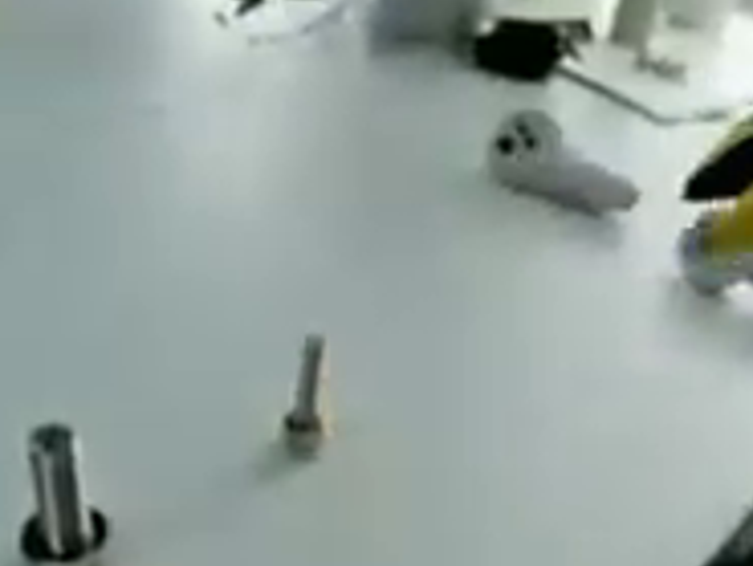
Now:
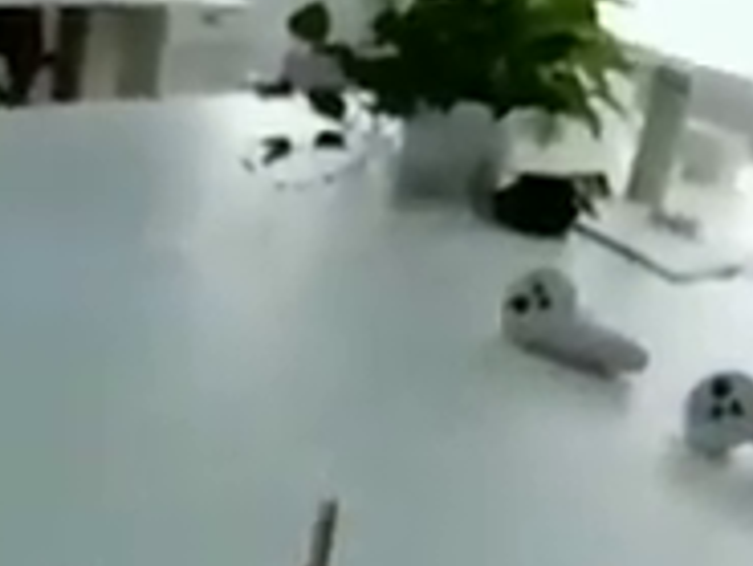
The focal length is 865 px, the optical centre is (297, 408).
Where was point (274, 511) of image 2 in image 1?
[259, 350]
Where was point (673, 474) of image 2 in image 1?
[666, 311]
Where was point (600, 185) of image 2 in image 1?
[583, 29]
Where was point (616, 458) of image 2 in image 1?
[606, 294]
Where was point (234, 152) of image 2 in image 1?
[206, 8]
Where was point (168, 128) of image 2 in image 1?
out of view
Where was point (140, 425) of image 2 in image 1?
[117, 278]
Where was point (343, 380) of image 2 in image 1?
[325, 223]
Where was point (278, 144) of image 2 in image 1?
out of view
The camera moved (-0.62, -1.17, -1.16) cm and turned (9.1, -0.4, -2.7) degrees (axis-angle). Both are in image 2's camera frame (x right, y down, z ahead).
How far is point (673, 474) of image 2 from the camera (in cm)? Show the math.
Same point in image 1: (666, 311)
Lens distortion: too large to triangulate
Estimated depth ≈ 56.6 cm
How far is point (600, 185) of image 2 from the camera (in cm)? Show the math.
Same point in image 1: (583, 29)
Lens distortion: too large to triangulate
Estimated depth ≈ 118.1 cm
